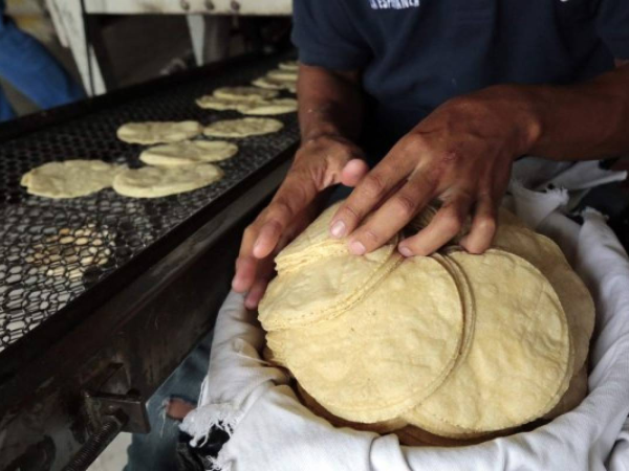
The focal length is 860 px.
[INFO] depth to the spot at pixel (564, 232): 0.850m.
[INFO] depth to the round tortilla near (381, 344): 0.649m.
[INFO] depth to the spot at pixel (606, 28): 0.848m.
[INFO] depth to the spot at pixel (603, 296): 0.748m.
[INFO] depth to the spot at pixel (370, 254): 0.682m.
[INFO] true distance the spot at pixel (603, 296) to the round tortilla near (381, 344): 0.226m.
